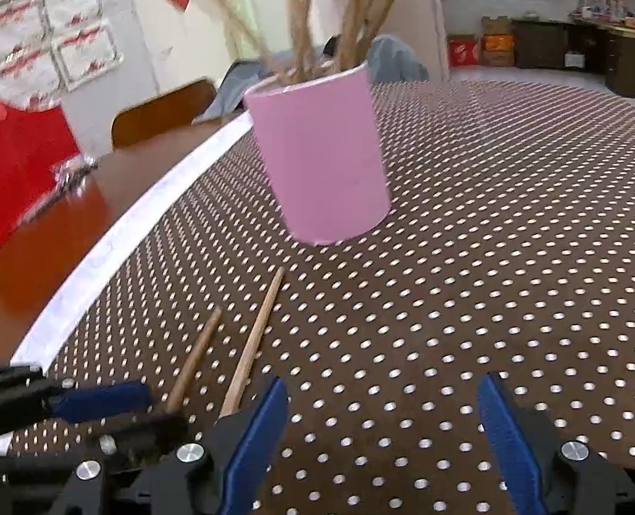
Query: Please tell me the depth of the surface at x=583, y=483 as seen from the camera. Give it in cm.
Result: 5.0
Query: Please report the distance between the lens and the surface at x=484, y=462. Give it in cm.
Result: 11.7
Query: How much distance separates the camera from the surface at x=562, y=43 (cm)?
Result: 297.8
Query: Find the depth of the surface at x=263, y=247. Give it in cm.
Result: 27.1
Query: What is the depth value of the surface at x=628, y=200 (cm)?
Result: 21.5
